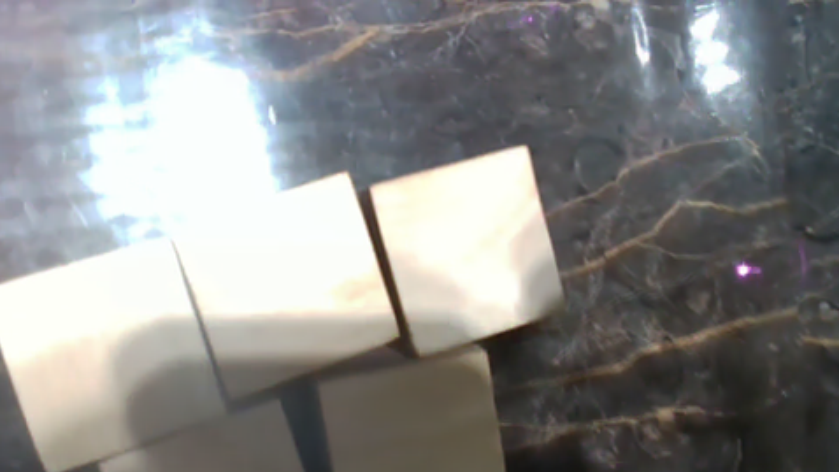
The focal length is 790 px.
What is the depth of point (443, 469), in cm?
22.5
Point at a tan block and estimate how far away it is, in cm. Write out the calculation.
Location: (411, 421)
Endpoints: (331, 462), (498, 427)
Size in pixels = √((498 − 331)² + (462 − 427)²) = 171 px
Actual size ≈ 4.9 cm
Depth = focal length × actual size / size in pixels = 790 × 4.9 / 171 = 22.6 cm
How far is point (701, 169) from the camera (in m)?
0.287
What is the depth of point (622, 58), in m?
0.278
